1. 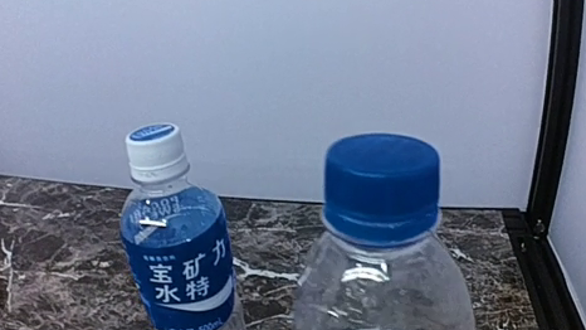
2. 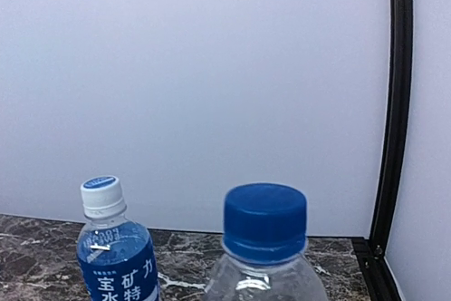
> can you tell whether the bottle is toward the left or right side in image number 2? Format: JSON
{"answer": "left"}
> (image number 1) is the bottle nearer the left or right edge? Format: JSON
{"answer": "left"}
